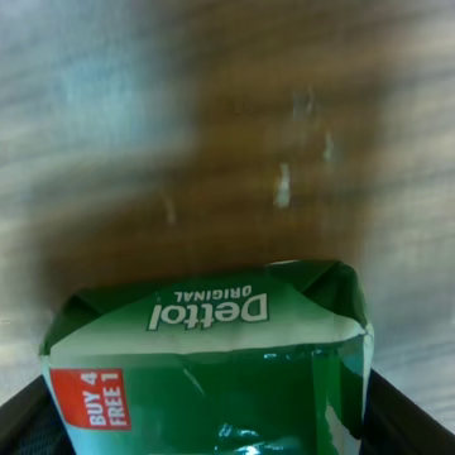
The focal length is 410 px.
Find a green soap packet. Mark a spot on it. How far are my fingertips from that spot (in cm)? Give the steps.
Where the fingertips would meet: pixel (207, 376), depth ≈ 9.5 cm
Green soap packet: pixel (210, 364), depth ≈ 6.2 cm
Ahead = object depth - fingertip depth = 6.2 - 9.5 = -3.3 cm
Right of the fingertips ≈ 0.0 cm
Down from the fingertips ≈ -1.4 cm
Total distance = √(ahead² + right² + down²) = √((-3.3)² + 0.0² + (-1.4)²) = 3.6 cm
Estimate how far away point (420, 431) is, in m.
0.059
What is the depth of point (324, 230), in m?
0.079
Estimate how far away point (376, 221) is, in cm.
7.9
